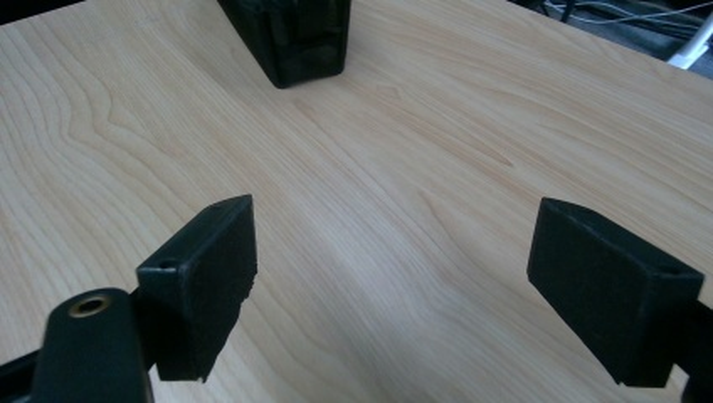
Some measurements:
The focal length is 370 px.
<question>please estimate depth for point column 190, row 151
Options: 23 centimetres | 11 centimetres</question>
<answer>23 centimetres</answer>
<question>Check: point column 468, row 188 nearer than 30 centimetres to camera?
Options: No | Yes</question>
<answer>Yes</answer>
<question>Point column 150, row 22: more than 80 centimetres from the lens or not?
Options: No | Yes</question>
<answer>No</answer>
<question>Compared to point column 510, row 190, how much farther from the lens is point column 308, row 99?
Options: 5 centimetres | 52 centimetres | 11 centimetres | 24 centimetres</question>
<answer>5 centimetres</answer>
<question>Next, the distance between point column 148, row 131 and point column 190, row 151.
Options: 2 centimetres | 4 centimetres</question>
<answer>4 centimetres</answer>
